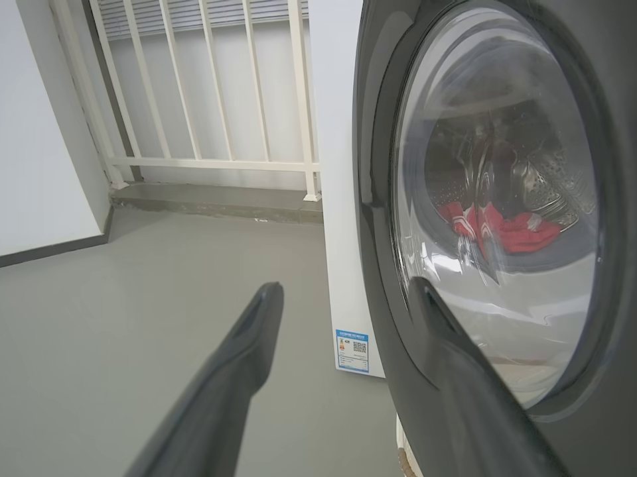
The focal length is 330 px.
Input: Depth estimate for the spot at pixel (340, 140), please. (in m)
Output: approx. 0.446 metres
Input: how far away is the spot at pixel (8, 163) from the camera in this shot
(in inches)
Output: approx. 45.5 inches
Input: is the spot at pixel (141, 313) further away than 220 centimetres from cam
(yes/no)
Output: no
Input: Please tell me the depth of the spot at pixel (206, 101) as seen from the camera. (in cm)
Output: approx. 125.8 centimetres
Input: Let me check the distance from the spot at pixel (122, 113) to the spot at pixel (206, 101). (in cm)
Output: approx. 41.4 centimetres
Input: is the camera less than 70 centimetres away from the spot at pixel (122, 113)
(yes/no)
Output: no
